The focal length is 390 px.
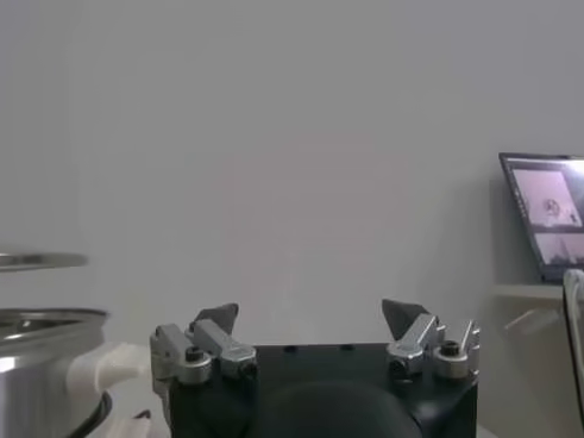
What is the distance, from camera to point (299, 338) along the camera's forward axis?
65.5 centimetres

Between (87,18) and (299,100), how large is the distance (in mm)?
381

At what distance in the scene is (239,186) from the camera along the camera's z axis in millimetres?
673

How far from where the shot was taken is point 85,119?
2.133 ft

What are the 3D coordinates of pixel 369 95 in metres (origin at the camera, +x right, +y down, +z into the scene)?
(0.142, -0.225, 0.719)

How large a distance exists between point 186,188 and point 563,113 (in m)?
0.74

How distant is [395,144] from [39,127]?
1.971ft

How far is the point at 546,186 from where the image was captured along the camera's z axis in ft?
2.25

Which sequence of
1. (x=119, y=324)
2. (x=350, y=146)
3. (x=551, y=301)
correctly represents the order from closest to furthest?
(x=551, y=301) < (x=119, y=324) < (x=350, y=146)

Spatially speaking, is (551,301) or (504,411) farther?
(504,411)

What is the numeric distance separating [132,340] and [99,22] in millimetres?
533

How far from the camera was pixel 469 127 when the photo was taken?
0.74m

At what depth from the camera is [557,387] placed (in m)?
0.68

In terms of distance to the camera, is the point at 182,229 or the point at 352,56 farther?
the point at 352,56

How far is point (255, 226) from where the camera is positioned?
0.67 m

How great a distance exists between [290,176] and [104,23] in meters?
0.41

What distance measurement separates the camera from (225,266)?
0.66 m

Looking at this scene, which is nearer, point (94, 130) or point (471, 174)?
point (94, 130)

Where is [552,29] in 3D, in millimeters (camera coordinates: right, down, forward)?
(529, -385, 782)

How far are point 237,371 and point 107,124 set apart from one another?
61.9 centimetres

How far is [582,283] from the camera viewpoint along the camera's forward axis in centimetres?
49.6

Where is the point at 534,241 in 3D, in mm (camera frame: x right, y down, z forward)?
(401, 36, 633)

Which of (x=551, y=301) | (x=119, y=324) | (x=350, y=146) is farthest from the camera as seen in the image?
(x=350, y=146)
